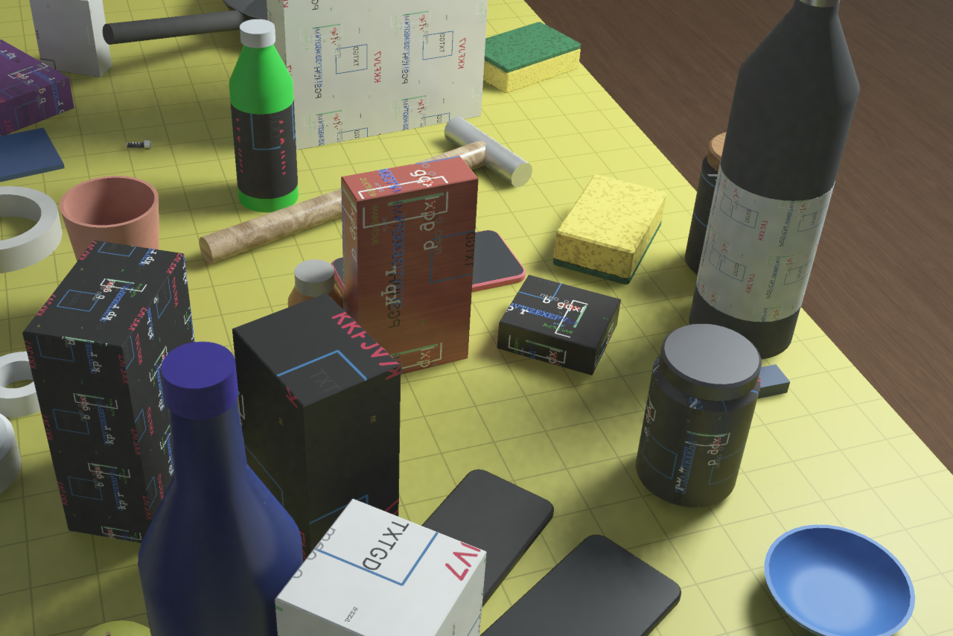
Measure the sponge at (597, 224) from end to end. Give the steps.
Physical size ~ 8.2 cm
Edge pixels: (566, 216), (652, 240)
Size in the image = sqrt((652 - 566)**2 + (240 - 216)**2) = 89 px
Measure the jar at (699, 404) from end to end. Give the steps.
Physical size ~ 12.9 cm
Edge pixels: (675, 503), (719, 326)
Size in the image = sqrt((719 - 675)**2 + (503 - 326)**2) = 182 px
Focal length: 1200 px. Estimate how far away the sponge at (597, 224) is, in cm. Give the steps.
Distance = focal length * physical size / size in the image = 1200 * 8.2 / 89 = 110.6 cm
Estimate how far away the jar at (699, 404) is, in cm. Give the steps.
Distance = focal length * physical size / size in the image = 1200 * 12.9 / 182 = 85.1 cm
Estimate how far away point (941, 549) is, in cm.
83.9
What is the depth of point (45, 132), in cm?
121.4
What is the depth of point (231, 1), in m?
1.445
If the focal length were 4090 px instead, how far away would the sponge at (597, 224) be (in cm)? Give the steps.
Distance = focal length * physical size / size in the image = 4090 * 8.2 / 89 = 376.8 cm
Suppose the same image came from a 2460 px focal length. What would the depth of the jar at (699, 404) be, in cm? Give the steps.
Distance = focal length * physical size / size in the image = 2460 * 12.9 / 182 = 174.4 cm
